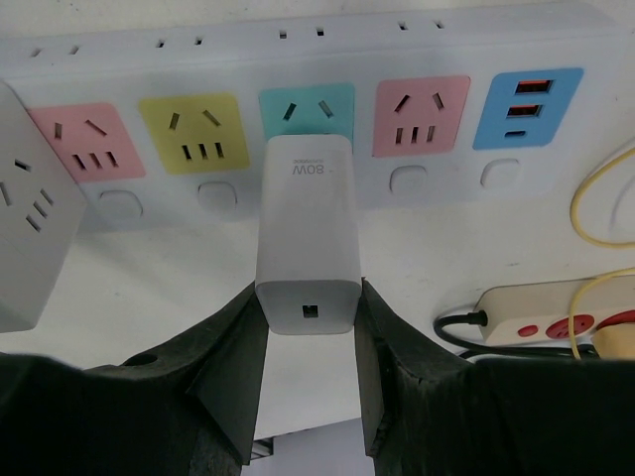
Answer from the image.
Which is nearer in depth, point (199, 36) or point (444, 183)? Tell me briefly. Looks like point (199, 36).
Give me the depth of point (336, 290). In inches, please. Tell me briefly. Looks like 4.8 in.
Depth to point (277, 272), please. In inches, please. Tell me briefly. About 4.7 in.
From where this photo was taken, how far away is point (365, 165) (inches)? Tell me briefly. Looks like 6.4 in.
